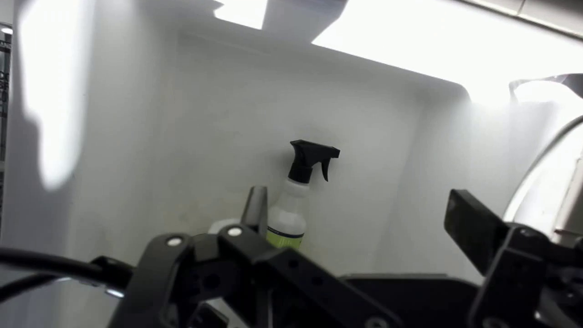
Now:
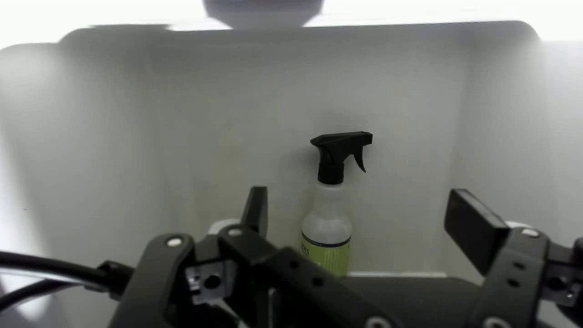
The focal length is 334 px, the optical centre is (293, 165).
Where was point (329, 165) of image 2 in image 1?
[301, 165]
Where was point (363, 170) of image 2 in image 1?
[326, 179]
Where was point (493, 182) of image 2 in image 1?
[425, 202]
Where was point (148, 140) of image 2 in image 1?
[154, 105]
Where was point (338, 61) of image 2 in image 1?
[326, 85]
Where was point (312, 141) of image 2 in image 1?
[292, 142]
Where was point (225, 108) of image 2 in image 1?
[226, 98]
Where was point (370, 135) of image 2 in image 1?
[338, 150]
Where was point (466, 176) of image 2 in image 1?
[405, 199]
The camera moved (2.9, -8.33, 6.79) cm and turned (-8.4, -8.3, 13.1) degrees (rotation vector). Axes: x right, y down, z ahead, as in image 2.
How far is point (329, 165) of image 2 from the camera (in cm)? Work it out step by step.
Match in image 1: (301, 165)
Lens distortion: small
With the camera's turn undone = (301, 165) rotated by (8.4, 8.3, -13.1) degrees = (344, 108)
Parallax in y = 108 − 165 = -57 px
Pixels from centre = 108 − 165 = -57 px
Depth = (focal length × move down − pixels from centre × move ahead) / parallax = (334 × (-8.33) − (-57) × 6.79) / (-57) = (-2782.22 − (-387.03)) / (-57) = -2395.19 / (-57) = 42.0 cm
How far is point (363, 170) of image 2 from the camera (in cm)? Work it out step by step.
Match in image 1: (326, 179)
Lens distortion: small
With the camera's turn undone = (326, 179) rotated by (8.4, 8.3, -13.1) degrees = (373, 116)
Parallax in y = 116 − 170 = -54 px
Pixels from centre = 116 − 165 = -49 px
Depth = (focal length × move down − pixels from centre × move ahead) / parallax = (334 × (-8.33) − (-49) × 6.79) / (-54) = (-2782.22 − (-332.71)) / (-54) = -2449.51 / (-54) = 45.4 cm
